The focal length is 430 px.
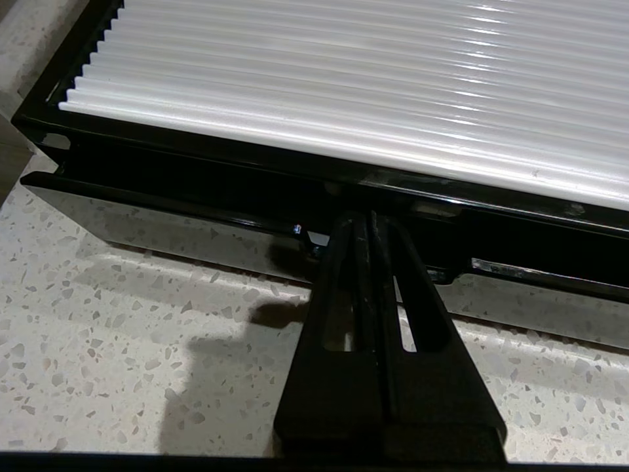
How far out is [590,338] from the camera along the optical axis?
0.447 ft

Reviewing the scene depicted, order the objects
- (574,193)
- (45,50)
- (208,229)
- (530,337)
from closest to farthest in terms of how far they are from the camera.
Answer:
(574,193), (208,229), (530,337), (45,50)

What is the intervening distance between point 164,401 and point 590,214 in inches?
5.73

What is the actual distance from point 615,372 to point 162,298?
170 millimetres

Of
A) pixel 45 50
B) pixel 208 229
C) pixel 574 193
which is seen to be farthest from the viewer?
pixel 45 50

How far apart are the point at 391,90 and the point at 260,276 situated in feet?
0.286

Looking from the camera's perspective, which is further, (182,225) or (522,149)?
(182,225)

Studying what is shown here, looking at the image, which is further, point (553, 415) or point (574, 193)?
point (553, 415)

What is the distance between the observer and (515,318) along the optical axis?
5.33 inches

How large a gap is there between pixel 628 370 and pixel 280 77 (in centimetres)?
15.7

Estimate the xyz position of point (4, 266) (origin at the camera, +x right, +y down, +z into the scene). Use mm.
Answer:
(-126, 12, 178)

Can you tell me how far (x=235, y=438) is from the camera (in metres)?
0.146

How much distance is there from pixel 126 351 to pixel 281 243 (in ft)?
0.266

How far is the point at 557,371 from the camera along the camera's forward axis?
0.149m

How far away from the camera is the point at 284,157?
0.367 ft

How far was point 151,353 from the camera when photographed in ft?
0.525

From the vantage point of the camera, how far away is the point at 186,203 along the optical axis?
123 mm

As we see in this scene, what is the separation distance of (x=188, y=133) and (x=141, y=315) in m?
0.083

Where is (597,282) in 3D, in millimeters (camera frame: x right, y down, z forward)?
(72, 12, 106)

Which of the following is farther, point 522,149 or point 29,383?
point 29,383

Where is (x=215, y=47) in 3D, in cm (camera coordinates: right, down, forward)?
(-3.0, -5.6, 13.0)

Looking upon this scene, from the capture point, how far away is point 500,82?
118mm

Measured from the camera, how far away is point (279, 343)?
0.159 meters
